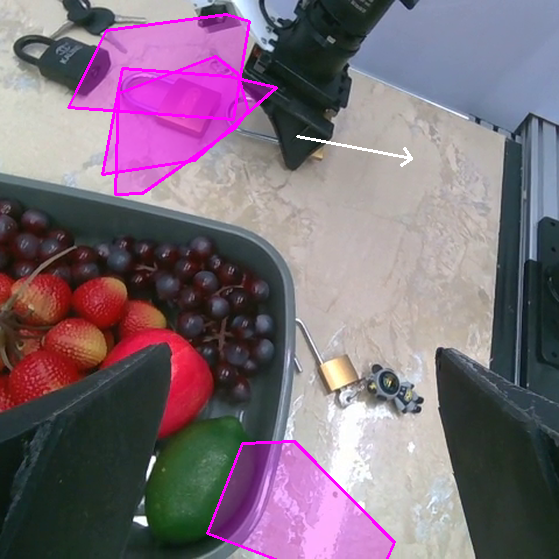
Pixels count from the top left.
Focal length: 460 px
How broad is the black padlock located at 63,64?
Maybe 0.050 m.
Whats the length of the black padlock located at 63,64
It's 0.090 m long.
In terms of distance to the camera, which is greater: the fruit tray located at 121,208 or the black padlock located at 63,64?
The black padlock lies farther out.
